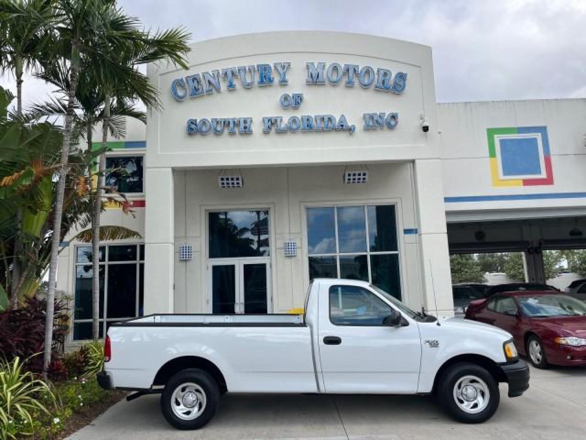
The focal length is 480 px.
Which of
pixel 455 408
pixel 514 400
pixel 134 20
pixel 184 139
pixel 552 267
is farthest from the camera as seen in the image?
pixel 552 267

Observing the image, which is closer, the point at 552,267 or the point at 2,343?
the point at 2,343

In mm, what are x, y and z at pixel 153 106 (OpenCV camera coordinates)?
(-3226, -2606, 11133)

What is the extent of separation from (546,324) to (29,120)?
11226mm

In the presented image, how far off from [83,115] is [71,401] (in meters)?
6.75

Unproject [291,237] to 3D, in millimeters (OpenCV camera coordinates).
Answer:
(-28, 483, 13164)

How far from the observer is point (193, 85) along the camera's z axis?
11828 millimetres

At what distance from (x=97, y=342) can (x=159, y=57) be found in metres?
5.83

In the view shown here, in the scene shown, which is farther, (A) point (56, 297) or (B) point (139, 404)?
(A) point (56, 297)

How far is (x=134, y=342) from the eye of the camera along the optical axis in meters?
6.11

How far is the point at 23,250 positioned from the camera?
923 centimetres

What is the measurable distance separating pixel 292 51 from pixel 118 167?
596 centimetres

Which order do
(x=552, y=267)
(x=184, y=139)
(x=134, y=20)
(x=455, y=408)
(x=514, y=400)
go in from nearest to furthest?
1. (x=455, y=408)
2. (x=514, y=400)
3. (x=134, y=20)
4. (x=184, y=139)
5. (x=552, y=267)

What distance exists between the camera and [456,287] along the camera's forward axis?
19641mm

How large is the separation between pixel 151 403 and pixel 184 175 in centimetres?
723

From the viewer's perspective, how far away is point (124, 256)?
44.7 ft

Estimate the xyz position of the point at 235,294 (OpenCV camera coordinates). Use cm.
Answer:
(-158, 203, 1312)

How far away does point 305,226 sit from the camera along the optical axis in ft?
43.6

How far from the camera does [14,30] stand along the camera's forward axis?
27.0 feet

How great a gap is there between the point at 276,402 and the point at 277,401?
0.08 metres

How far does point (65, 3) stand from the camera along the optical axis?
771cm

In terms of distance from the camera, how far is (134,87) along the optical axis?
962cm

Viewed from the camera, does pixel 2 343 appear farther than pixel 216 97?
No
